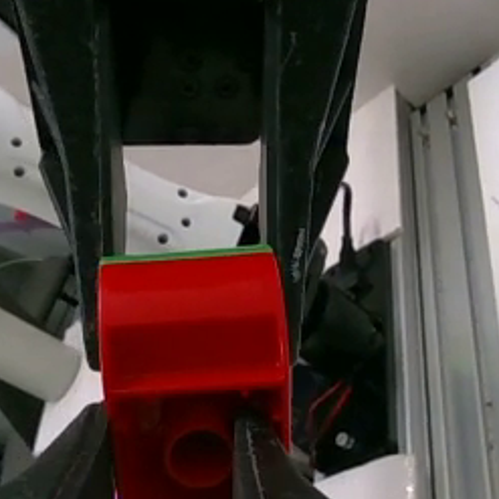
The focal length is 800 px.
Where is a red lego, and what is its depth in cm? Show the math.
Position in the image: (190, 324)
Opposite edges: (108, 412), (289, 397)
Apparent span = √((289 - 108)² + (412 - 397)²) = 182 px
Physical span ≈ 3.1 cm
Depth = focal length · physical span / apparent span = 800 · 3.1 / 182 = 13.6 cm
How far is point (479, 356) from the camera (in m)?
0.531
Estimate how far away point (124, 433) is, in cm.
13.8
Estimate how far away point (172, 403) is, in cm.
13.8
